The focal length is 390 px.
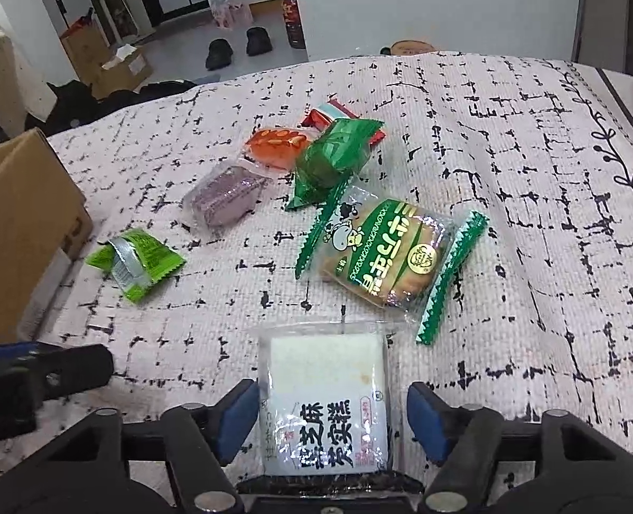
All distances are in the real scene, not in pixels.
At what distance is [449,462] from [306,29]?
134.8 centimetres

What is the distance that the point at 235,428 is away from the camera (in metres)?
0.104

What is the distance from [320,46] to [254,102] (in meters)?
1.036

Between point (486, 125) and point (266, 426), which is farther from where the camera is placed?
point (486, 125)

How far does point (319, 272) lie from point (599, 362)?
145mm

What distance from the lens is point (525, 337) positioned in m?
0.137

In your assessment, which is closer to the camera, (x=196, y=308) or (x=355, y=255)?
(x=355, y=255)

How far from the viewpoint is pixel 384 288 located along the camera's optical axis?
0.172m

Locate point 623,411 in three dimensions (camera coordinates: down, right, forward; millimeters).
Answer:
(62, 129, 118)

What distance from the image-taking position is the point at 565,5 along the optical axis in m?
0.891

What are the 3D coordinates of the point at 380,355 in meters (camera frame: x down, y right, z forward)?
(0.035, 0.023, 0.136)

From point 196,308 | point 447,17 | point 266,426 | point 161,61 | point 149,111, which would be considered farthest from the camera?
point 161,61

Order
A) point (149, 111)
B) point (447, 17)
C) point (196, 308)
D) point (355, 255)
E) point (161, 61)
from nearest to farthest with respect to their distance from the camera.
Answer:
point (355, 255)
point (196, 308)
point (149, 111)
point (447, 17)
point (161, 61)

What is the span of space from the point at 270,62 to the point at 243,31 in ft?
2.073

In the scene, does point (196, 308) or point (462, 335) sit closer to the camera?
point (462, 335)

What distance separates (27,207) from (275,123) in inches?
7.63

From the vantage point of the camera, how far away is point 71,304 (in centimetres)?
23.3

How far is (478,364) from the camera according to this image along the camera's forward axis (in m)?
0.141

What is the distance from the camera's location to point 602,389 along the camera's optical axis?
0.129 meters

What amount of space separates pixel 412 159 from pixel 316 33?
1166 mm

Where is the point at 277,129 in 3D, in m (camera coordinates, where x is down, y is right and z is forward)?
(-0.085, -0.026, 0.254)

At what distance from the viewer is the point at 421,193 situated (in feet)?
0.685

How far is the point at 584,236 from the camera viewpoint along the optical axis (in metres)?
0.177
